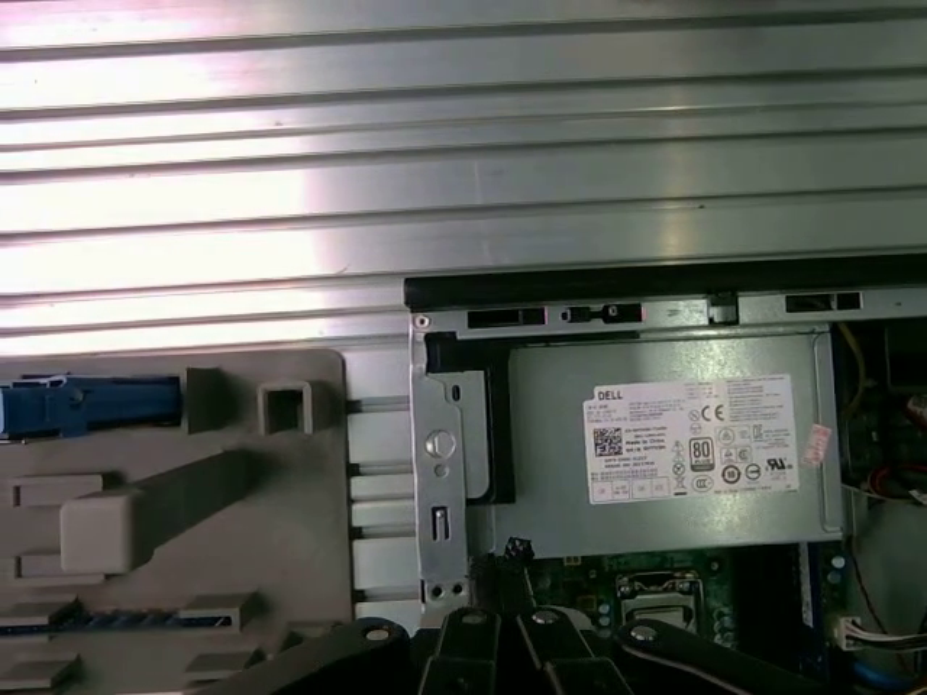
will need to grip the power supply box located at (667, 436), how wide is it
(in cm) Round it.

Maybe 8 cm.

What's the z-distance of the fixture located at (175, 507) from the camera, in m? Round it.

About 0.26 m.

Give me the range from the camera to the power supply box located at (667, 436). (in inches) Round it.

Estimated at 8 in.

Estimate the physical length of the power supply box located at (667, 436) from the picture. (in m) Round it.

My estimate is 0.11 m.

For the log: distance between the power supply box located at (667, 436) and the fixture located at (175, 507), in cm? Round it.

I'd say 22 cm.

